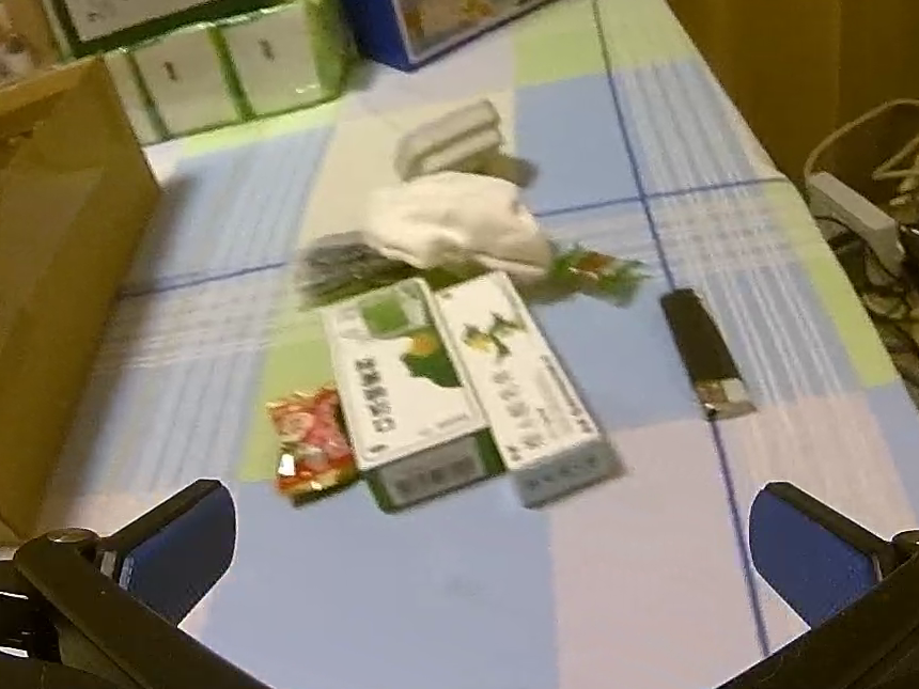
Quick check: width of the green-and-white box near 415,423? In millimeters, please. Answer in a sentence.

The span of the green-and-white box near 415,423 from edge to edge is 56 millimeters.

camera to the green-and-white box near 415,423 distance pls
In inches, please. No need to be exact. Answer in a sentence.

Looking through the camera, the green-and-white box near 415,423 is about 13 inches away.

